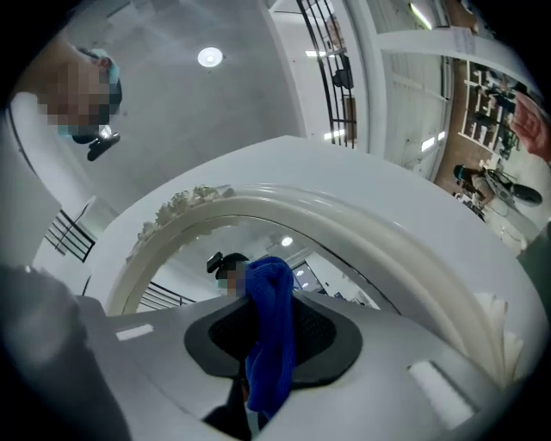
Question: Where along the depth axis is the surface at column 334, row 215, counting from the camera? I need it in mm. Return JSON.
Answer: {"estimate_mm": 119}

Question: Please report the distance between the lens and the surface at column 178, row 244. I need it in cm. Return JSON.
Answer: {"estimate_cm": 25.9}

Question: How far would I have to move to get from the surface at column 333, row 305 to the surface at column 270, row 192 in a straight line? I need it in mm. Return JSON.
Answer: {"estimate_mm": 148}

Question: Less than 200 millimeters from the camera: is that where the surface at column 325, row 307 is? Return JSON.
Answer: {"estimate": true}

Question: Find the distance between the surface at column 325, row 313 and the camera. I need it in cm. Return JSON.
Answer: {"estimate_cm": 6.1}

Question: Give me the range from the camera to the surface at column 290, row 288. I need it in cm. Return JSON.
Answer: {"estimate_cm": 9.0}

